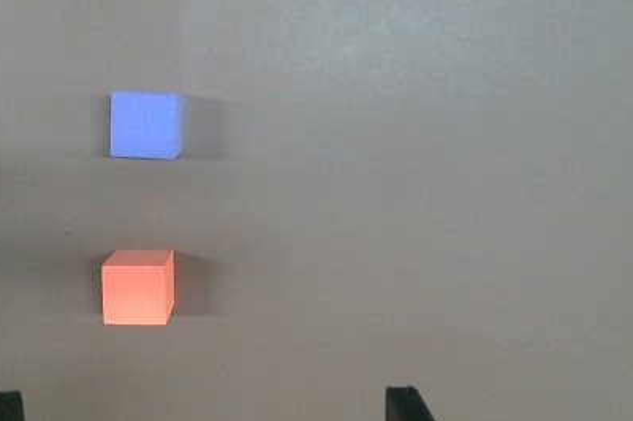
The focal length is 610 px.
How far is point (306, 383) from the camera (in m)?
0.67
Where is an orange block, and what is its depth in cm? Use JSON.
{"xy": [140, 287], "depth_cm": 59.2}
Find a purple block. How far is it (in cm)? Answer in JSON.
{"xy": [143, 125], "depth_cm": 56.6}
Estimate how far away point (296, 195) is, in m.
0.63
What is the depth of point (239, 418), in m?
0.68
